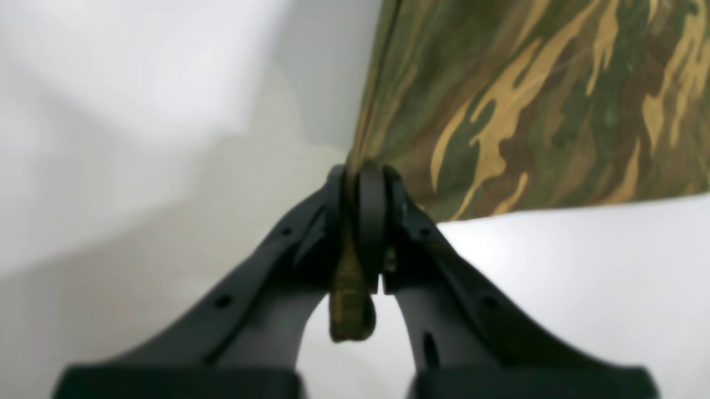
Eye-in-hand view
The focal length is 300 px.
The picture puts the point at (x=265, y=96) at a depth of 0.144 m.
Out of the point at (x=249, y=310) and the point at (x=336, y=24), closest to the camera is the point at (x=249, y=310).
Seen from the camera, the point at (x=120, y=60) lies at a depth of 0.136 m.
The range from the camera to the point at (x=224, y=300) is 0.064 m.
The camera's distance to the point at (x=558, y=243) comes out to 0.192 m.
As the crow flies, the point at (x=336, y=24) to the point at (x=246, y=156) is 0.077 m.
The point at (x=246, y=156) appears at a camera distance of 0.146 m.
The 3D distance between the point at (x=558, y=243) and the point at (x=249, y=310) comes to 0.198 m.
